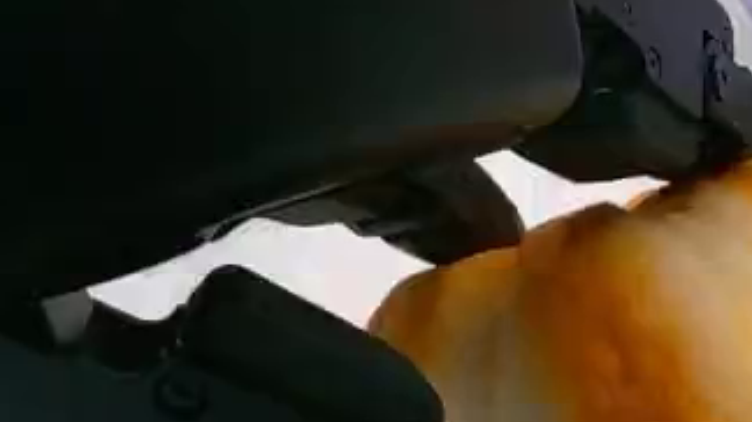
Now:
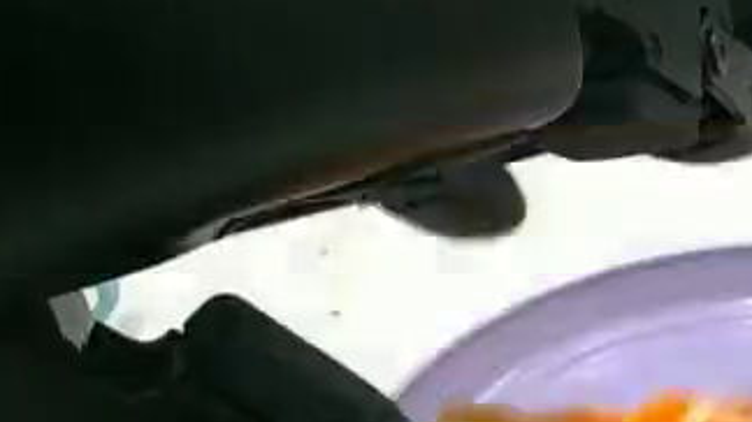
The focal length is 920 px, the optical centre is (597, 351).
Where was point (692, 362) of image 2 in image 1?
out of view
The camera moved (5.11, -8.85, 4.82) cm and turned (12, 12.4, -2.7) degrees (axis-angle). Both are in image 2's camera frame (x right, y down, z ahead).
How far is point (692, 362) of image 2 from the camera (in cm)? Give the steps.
Match in image 1: out of view, so can't triangulate
Estimated depth ~ 28.9 cm
